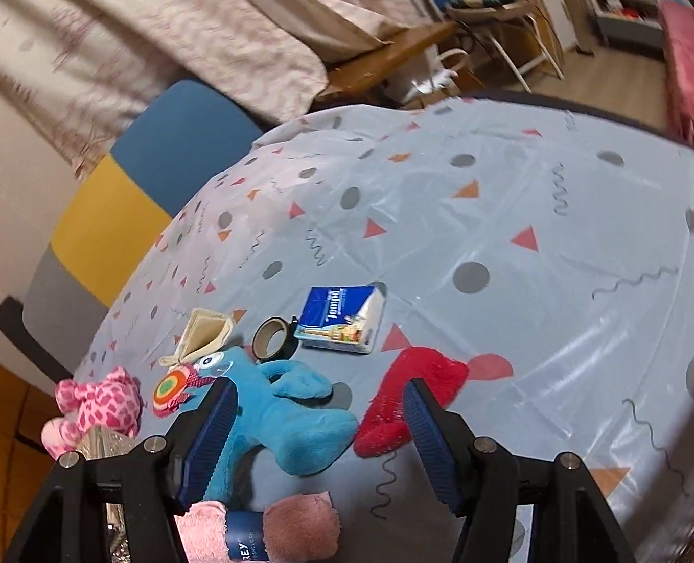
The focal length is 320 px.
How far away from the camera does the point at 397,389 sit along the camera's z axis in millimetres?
184

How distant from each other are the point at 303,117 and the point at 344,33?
1.444ft

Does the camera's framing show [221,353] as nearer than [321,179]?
Yes

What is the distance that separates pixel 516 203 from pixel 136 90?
1.093 meters

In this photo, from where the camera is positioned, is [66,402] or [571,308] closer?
[571,308]

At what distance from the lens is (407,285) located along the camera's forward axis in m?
0.269

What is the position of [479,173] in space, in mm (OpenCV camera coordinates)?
(142, -115, 300)

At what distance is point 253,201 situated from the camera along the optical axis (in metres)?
0.458

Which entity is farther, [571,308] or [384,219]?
[384,219]

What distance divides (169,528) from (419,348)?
174 millimetres

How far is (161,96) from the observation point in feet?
2.320

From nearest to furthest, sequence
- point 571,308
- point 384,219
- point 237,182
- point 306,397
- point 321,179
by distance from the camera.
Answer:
point 571,308 < point 306,397 < point 384,219 < point 321,179 < point 237,182

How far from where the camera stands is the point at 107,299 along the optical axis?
30.43 inches

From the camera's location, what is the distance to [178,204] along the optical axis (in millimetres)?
784

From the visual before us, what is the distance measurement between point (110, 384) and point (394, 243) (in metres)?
0.430

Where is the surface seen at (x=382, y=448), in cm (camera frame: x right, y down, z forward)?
(2.5, 10.7, 18.1)

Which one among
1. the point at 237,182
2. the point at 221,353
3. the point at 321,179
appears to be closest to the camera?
the point at 221,353

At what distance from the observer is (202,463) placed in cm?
6.8

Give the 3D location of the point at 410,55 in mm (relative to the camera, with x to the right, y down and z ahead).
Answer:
(187, -613, 680)

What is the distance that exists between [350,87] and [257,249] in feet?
1.698

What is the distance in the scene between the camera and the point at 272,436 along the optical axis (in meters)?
0.200

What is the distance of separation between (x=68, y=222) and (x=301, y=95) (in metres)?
0.827

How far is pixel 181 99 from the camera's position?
0.705m
